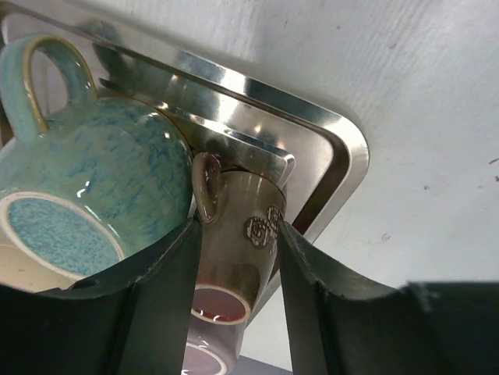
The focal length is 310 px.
In photo terms, if a rope tied to the teal mug at (96, 187) is pulled leftwards, does the teal mug at (96, 187) move toward the centre or away from the centre?
away from the centre

If this photo were mirrored left-to-right, would the small brown mug at (242, 207) appear on the right or left of the teal mug at (96, 187)?
left

